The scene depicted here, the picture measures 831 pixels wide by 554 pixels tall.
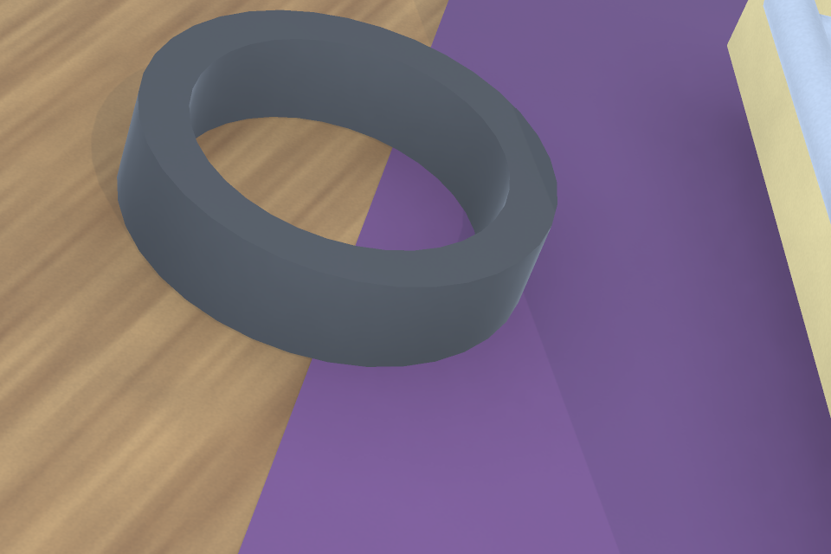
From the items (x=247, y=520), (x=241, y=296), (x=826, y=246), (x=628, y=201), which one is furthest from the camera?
(x=628, y=201)

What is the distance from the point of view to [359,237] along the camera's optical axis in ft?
1.591

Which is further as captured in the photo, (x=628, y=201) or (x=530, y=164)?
(x=628, y=201)

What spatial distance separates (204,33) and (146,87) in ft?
0.096

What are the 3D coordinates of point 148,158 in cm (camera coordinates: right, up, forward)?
(-5.8, 2.6, 44.9)

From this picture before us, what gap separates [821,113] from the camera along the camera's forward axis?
40.9 cm

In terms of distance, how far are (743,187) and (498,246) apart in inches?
4.54

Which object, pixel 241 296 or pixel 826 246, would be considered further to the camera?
pixel 826 246

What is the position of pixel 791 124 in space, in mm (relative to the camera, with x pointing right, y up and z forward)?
(93, 38, 512)

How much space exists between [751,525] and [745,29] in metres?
0.162

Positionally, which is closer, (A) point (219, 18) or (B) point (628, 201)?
(A) point (219, 18)

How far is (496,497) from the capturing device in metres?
0.433

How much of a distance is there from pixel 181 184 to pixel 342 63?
0.078 meters

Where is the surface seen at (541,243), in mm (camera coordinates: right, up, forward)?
(28, 8, 466)

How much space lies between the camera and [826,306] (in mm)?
471

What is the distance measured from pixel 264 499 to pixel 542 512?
2.39 inches

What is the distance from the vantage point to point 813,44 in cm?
42.6

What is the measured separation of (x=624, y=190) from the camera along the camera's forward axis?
0.531 m

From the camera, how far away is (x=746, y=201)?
54.4 centimetres

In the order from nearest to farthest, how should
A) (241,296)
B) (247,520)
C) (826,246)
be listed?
(247,520) < (241,296) < (826,246)

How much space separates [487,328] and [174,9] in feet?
0.434

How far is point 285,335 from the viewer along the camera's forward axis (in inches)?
17.52

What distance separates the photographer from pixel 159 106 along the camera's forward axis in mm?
460
